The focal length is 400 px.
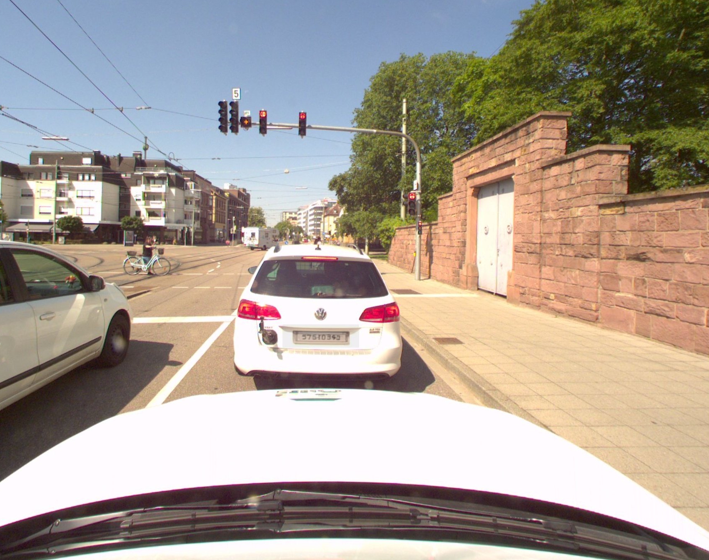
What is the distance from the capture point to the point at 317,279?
3.91 m

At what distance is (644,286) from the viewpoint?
6.15 meters

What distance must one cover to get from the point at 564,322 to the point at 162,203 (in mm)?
69040

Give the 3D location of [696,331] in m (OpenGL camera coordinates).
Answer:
(4.01, -0.56, -5.49)

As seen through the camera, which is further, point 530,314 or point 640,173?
point 640,173

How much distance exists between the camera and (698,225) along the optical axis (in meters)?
5.32

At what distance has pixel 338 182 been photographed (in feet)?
89.8

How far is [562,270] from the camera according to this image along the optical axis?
7844 mm

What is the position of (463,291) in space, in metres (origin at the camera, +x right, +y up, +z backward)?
(2.87, -0.26, -11.67)

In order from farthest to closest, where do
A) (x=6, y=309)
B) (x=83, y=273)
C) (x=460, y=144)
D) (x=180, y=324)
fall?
(x=460, y=144) > (x=180, y=324) > (x=83, y=273) > (x=6, y=309)

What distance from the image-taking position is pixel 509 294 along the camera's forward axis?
9614 millimetres

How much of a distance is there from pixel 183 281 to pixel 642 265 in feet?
40.4

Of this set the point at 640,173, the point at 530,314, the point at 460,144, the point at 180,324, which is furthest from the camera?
the point at 460,144

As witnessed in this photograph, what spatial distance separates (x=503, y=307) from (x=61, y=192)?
71.8 m

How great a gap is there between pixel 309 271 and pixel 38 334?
7.80 feet

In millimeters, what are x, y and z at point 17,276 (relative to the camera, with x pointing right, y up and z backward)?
(-2787, 18, -3015)

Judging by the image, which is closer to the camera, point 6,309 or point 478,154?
point 6,309

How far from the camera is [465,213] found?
1216cm

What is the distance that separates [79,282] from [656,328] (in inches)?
283

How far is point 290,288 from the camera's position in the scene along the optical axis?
377 centimetres

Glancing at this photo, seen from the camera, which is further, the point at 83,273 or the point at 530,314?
the point at 530,314

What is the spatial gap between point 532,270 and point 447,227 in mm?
5090

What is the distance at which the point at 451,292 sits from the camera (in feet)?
37.3
